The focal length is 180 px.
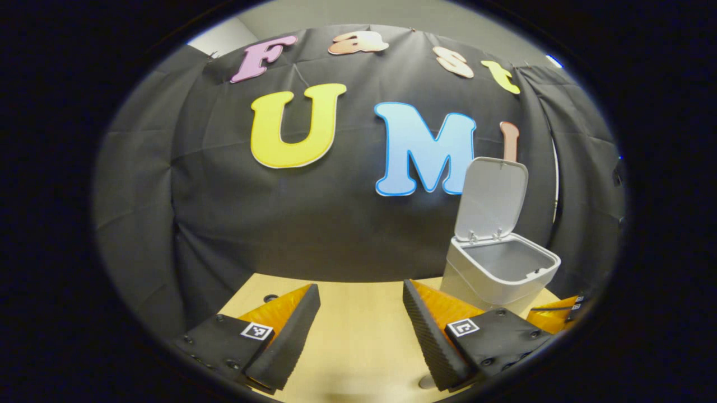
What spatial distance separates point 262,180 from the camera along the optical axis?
1.714ft

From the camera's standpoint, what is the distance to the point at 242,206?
538 mm

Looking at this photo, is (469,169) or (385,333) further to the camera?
(385,333)

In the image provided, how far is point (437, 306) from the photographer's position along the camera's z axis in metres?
0.099

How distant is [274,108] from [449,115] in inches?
23.55

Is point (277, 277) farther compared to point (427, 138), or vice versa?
point (277, 277)

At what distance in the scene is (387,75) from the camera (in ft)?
1.520

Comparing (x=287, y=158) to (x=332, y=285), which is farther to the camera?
(x=332, y=285)

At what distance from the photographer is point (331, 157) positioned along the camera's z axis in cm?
51.4

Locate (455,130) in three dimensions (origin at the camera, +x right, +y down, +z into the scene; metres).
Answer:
(0.326, -0.296, 0.487)

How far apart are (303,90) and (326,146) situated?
0.884 feet

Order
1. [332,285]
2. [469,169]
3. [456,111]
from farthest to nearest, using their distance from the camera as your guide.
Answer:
1. [332,285]
2. [456,111]
3. [469,169]

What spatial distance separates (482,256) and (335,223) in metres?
0.438

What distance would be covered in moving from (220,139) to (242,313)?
2.320ft

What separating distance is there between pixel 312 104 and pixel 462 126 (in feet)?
1.673

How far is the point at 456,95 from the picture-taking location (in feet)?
1.512

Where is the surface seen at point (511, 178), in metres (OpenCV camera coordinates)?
(0.362, -0.077, 0.305)

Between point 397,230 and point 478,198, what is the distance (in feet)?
0.926

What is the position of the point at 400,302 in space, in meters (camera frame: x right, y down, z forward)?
(0.139, 0.355, 0.503)

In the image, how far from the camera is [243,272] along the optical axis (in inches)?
23.67

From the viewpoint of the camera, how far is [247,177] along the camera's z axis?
0.519 meters

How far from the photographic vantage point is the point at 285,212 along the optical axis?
0.544m

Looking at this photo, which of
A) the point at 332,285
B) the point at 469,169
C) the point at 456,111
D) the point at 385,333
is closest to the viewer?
the point at 469,169
